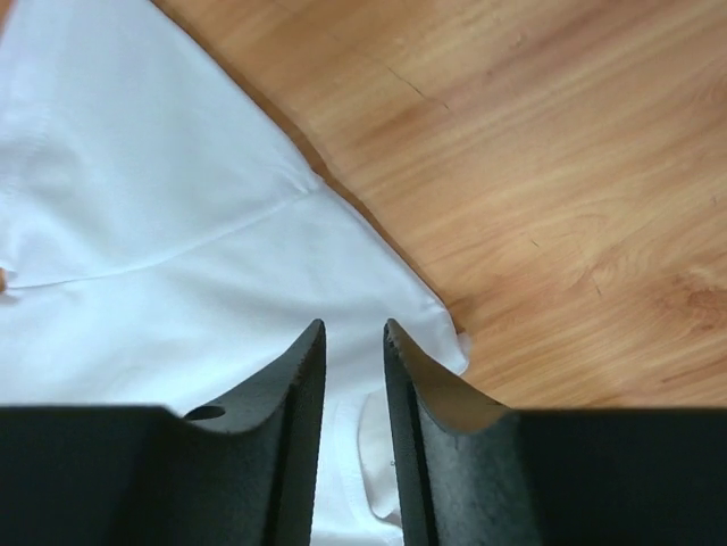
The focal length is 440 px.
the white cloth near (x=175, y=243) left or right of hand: left
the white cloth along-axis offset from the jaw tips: 2.8 inches
